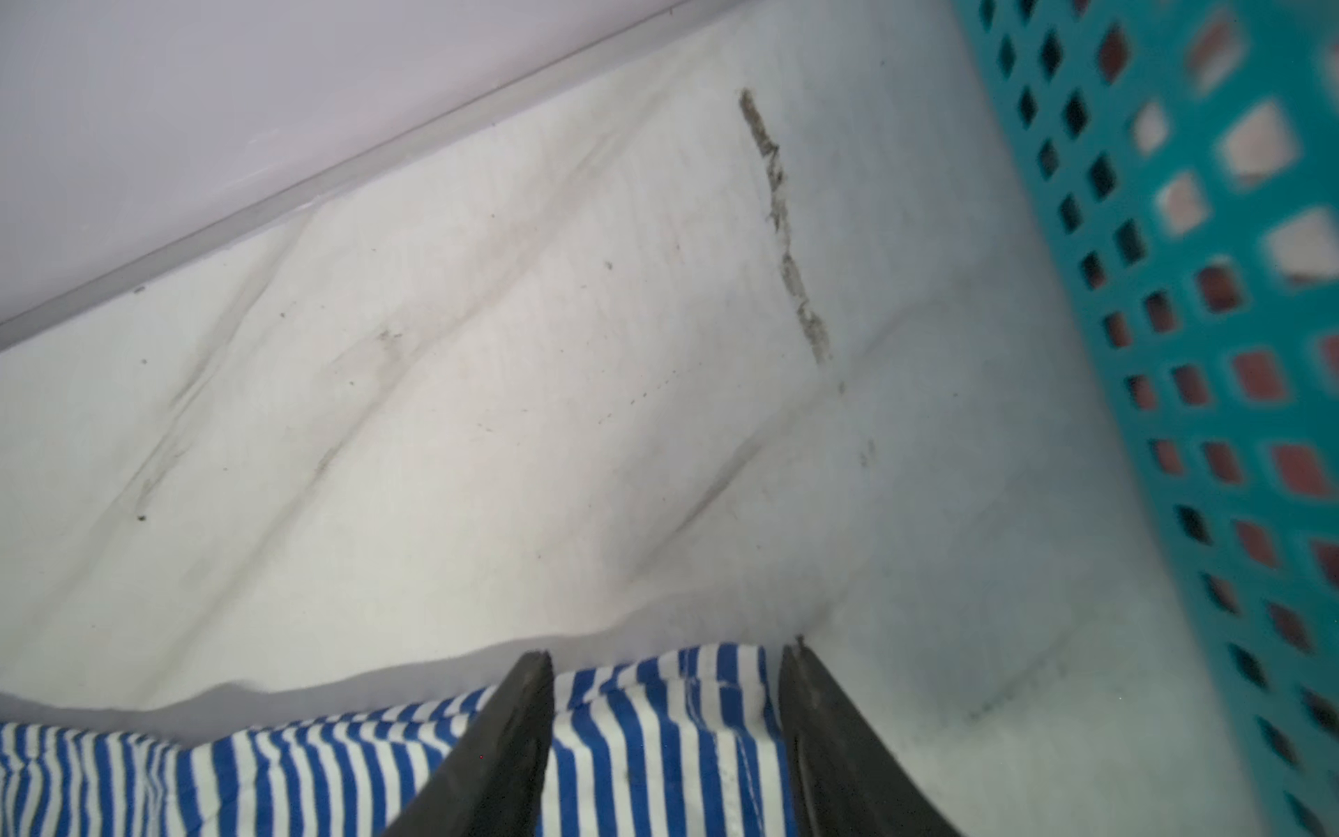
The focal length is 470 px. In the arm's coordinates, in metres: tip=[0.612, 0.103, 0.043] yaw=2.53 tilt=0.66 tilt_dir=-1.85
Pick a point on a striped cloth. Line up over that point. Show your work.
Striped cloth: pixel (667, 757)
Where the gripper would land: (683, 648)
Offset right in the image ≈ -0.003 m
Offset up in the image ≈ -0.022 m
Image right, in the arm's axes = (cos(yaw), sin(yaw)) = (cos(2.53), sin(2.53)) = (-0.819, 0.574)
Image up, in the arm's axes = (-sin(yaw), cos(yaw)) = (-0.574, -0.819)
Move = offset right × image right + offset up × image up = -0.003 × (-0.819, 0.574) + (-0.022) × (-0.574, -0.819) = (0.015, 0.016) m
Goal = tip + move = (0.612, 0.103) + (0.015, 0.016) = (0.627, 0.119) m
Distance to move = √(0.015² + 0.016²) = 0.022 m
Lined up before moving (within 0.02 m)? 0.022 ≥ 0.02, so no
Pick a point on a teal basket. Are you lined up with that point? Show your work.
Teal basket: pixel (1169, 106)
Where the gripper would land: (683, 648)
Offset right in the image ≈ 0.081 m
Offset up in the image ≈ 0.087 m
Image right, in the arm's axes = (cos(yaw), sin(yaw)) = (cos(2.53), sin(2.53)) = (-0.819, 0.574)
Image up, in the arm's axes = (-sin(yaw), cos(yaw)) = (-0.574, -0.819)
Move = offset right × image right + offset up × image up = 0.081 × (-0.819, 0.574) + 0.087 × (-0.574, -0.819) = (-0.116, -0.025) m
Goal = tip + move = (0.612, 0.103) + (-0.116, -0.025) = (0.496, 0.078) m
Distance to move = √((-0.116)² + (-0.025)²) = 0.119 m
Lined up (within 0.02 m)? 0.119 ≥ 0.02, so no
